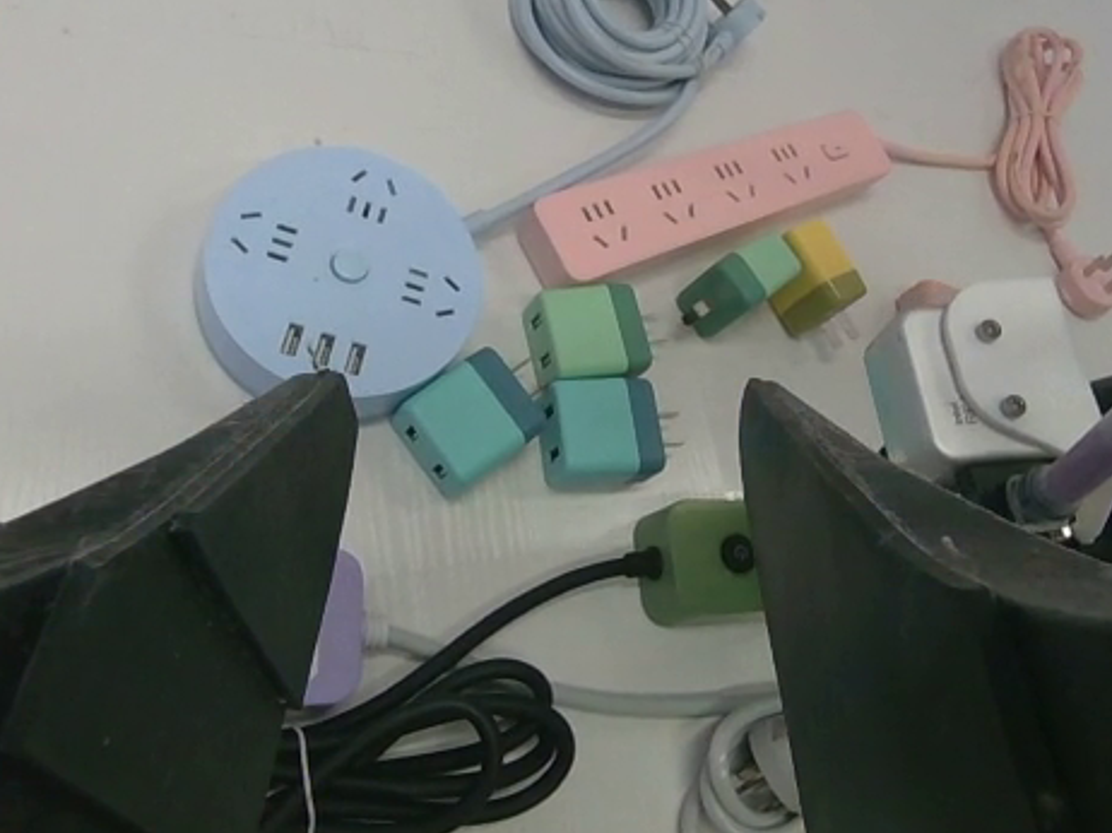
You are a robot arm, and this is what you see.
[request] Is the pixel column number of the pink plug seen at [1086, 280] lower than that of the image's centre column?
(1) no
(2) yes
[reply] (1) no
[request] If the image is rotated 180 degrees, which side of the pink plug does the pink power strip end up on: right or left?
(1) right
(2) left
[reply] (1) right
